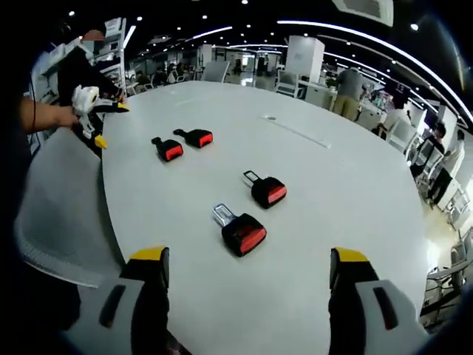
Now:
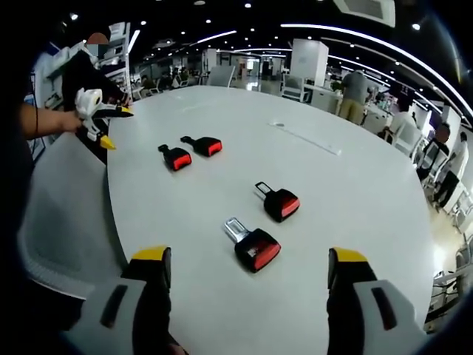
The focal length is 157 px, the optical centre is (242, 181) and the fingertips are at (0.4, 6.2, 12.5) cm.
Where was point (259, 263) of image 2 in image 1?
[244, 247]
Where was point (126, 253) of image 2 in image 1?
[121, 247]
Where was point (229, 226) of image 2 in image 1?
[216, 212]
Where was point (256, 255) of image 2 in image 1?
[241, 239]
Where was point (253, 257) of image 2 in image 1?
[239, 240]
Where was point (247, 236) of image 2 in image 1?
[233, 220]
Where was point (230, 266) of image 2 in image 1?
[217, 250]
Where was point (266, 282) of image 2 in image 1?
[252, 266]
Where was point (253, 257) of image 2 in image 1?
[239, 241]
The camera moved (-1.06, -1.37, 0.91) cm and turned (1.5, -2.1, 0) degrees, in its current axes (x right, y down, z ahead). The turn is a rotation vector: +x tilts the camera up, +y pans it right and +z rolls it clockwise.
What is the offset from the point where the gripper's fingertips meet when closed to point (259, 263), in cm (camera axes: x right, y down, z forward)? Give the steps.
Same point in image 1: (244, 247)
Lens distortion: too large to triangulate
Estimated depth ≈ 17.3 cm
Right of the camera ≈ 2.1 cm
Down from the camera ≈ 10.2 cm
Offset = (right, down, depth) - fingertips = (2.1, 10.2, 17.3) - (0.4, 6.2, 12.5) = (1.7, 4.0, 4.8) cm
Between the fingers? no
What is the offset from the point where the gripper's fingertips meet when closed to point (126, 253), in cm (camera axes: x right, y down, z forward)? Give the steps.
Same point in image 1: (121, 247)
Lens distortion: too large to triangulate
Estimated depth ≈ 17.9 cm
Right of the camera ≈ -18.4 cm
Down from the camera ≈ 11.5 cm
Offset = (right, down, depth) - fingertips = (-18.4, 11.5, 17.9) - (0.4, 6.2, 12.5) = (-18.8, 5.3, 5.4) cm
Between the fingers? no
